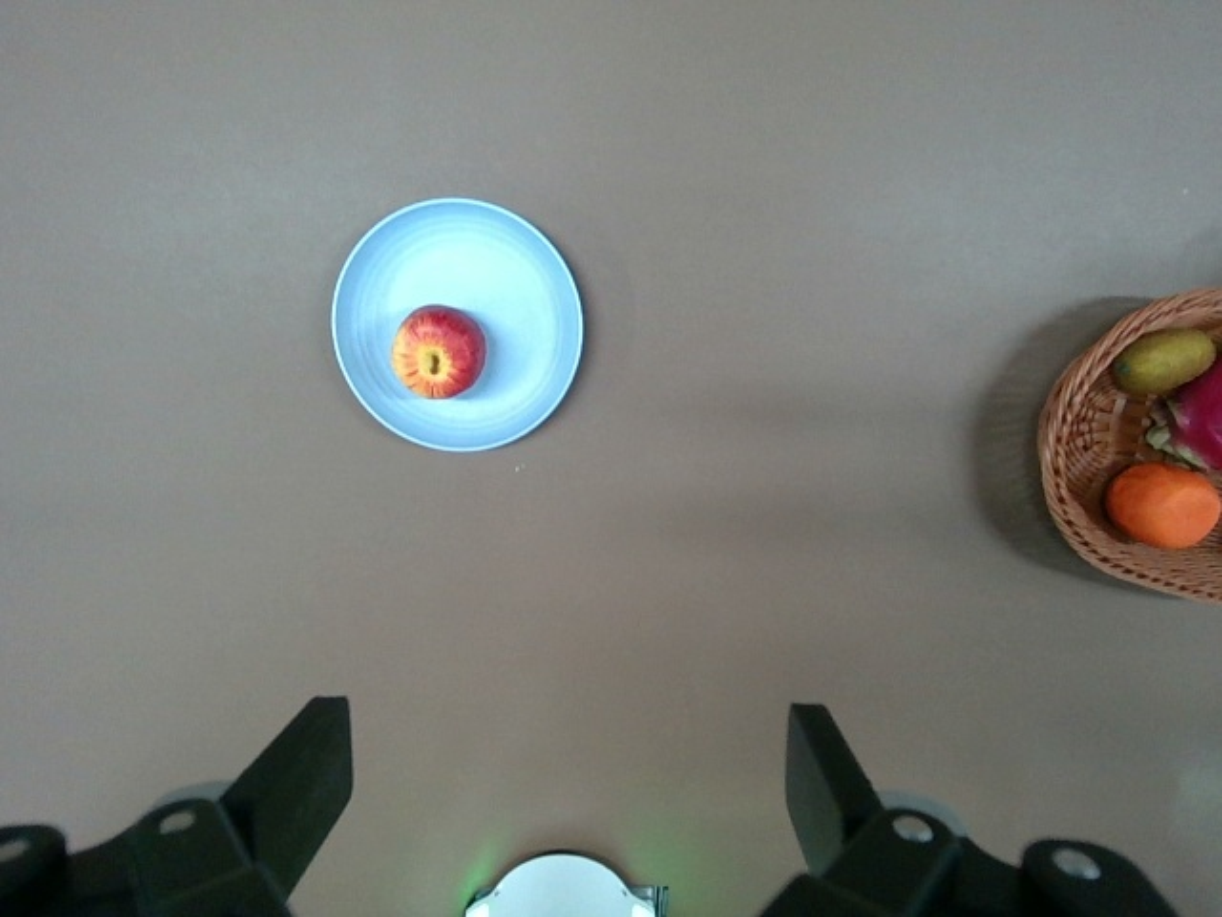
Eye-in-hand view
<question>Which object would measure longer with a ruler, the blue plate at [468, 256] or the apple?</question>
<answer>the blue plate</answer>
<question>Is the blue plate at [468, 256] down or up from the wicker basket at [1093, 428] as it appears in the image?</question>
<answer>up</answer>
<question>In this photo, with respect to the wicker basket at [1093, 428], does the apple appear left or right?</question>
<answer>left</answer>
<question>To end up at the wicker basket at [1093, 428], should the blue plate at [468, 256] be nudged left or right?</question>
<answer>right</answer>
<question>Which side of the image would the yellow-green fruit at [1169, 358] move toward on its way to the blue plate at [468, 256], the left or the right?</question>
<answer>left</answer>
